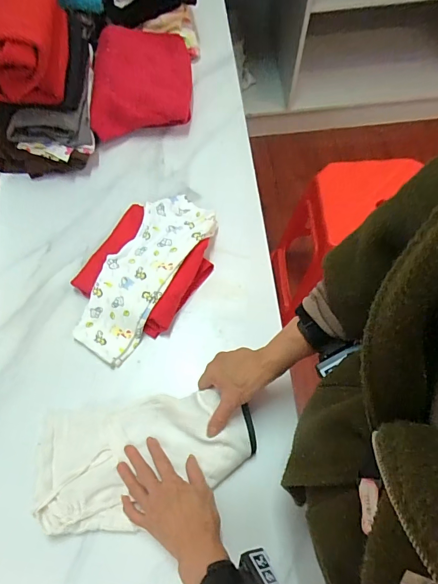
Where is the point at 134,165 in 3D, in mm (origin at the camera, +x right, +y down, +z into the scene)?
(-160, -227, 739)

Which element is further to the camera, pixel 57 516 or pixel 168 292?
pixel 168 292

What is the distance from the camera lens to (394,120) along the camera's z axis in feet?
5.799

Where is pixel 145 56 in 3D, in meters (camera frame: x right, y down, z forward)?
(-0.141, -0.428, 0.781)

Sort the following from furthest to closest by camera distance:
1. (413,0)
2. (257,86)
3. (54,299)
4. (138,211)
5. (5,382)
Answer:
(257,86)
(413,0)
(138,211)
(54,299)
(5,382)

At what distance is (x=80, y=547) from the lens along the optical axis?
420 mm

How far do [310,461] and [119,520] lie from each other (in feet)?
0.904

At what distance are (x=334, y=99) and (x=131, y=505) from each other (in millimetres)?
1846

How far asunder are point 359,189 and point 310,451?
853 mm

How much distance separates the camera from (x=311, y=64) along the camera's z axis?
5.302 ft

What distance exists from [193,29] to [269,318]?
2.128 feet

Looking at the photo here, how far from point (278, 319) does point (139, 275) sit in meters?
0.224

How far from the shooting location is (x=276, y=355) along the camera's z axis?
0.421 m

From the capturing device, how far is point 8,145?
0.693m

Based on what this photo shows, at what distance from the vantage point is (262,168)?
1.670 m

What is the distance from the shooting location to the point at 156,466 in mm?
440

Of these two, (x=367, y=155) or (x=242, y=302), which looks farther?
(x=367, y=155)

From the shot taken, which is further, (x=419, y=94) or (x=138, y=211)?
(x=419, y=94)

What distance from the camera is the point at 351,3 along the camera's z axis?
1356mm

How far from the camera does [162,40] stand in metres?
0.818

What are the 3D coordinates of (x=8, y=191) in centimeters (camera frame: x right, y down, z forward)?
(-38.8, -17.7, 70.7)

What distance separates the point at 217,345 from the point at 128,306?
148 mm

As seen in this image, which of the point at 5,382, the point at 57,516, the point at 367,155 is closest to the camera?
the point at 57,516
